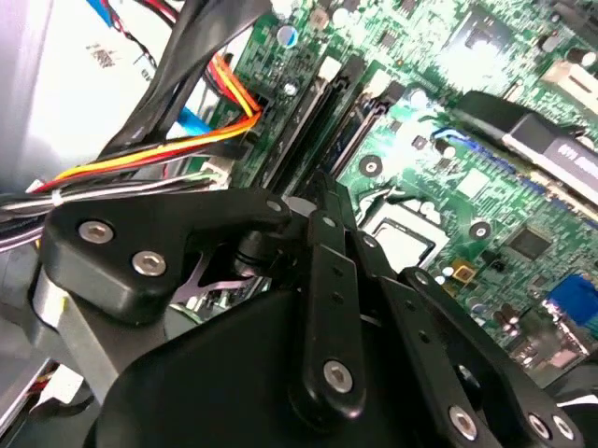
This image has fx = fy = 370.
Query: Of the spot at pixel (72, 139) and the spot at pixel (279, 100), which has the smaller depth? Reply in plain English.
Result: Of the spot at pixel (72, 139) and the spot at pixel (279, 100), the shallower in depth is the spot at pixel (279, 100).
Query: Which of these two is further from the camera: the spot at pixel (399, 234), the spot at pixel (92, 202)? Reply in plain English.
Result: Of the spot at pixel (399, 234) and the spot at pixel (92, 202), the camera is farther from the spot at pixel (399, 234).
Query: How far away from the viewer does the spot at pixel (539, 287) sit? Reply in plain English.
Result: The depth of the spot at pixel (539, 287) is 22.3 cm.
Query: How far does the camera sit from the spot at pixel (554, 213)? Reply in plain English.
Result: The distance between the camera and the spot at pixel (554, 213) comes out to 20.0 cm.
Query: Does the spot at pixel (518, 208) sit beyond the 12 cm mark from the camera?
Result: yes
